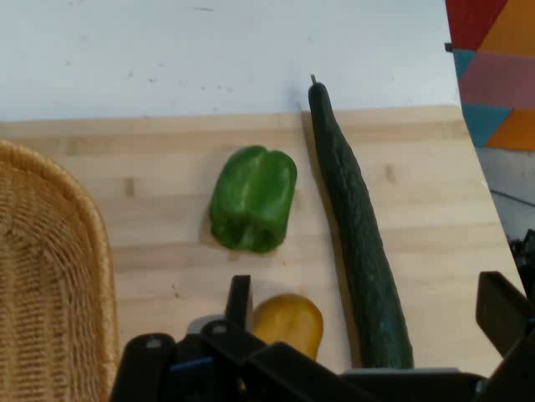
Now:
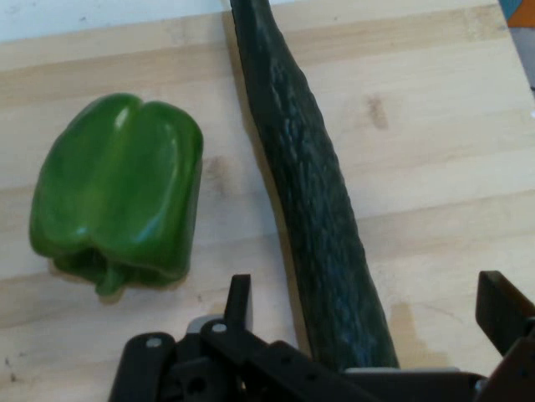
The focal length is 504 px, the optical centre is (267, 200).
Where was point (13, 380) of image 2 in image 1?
[176, 296]
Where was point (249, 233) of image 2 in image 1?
[313, 232]
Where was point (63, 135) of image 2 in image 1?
[230, 161]
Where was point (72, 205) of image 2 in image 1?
[237, 193]
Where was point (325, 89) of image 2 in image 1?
[360, 158]
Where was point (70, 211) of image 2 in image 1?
[236, 196]
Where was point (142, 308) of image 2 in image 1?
[251, 266]
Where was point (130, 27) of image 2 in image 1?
[248, 114]
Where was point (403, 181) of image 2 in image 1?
[404, 212]
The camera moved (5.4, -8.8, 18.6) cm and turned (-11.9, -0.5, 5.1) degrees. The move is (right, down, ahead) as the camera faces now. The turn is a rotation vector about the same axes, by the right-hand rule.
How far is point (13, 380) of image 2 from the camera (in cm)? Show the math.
Match in image 1: (176, 296)
Lens distortion: small
With the camera's turn undone = (176, 296) rotated by (11.9, 0.5, -5.1) degrees = (186, 198)
Parallax in y = 198 − 380 = -182 px
Pixels from centre = 198 − 200 = -2 px
Depth = (focal length × move down − pixels from centre × move ahead) ÷ parallax = (504 × (-8.8) − (-2) × 18.6) ÷ (-182) = (-4435.2 − (-37.2)) ÷ (-182) = -4398 ÷ (-182) = 24.2 cm
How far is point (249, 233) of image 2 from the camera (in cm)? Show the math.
Match in image 1: (313, 232)
Lens distortion: small
With the camera's turn undone = (313, 232) rotated by (11.9, 0.5, -5.1) degrees = (316, 122)
Parallax in y = 122 − 233 = -111 px
Pixels from centre = 122 − 200 = -78 px
Depth = (focal length × move down − pixels from centre × move ahead) ÷ parallax = (504 × (-8.8) − (-78) × 18.6) ÷ (-111) = (-4435.2 − (-1450.8)) ÷ (-111) = -2984.4 ÷ (-111) = 26.9 cm
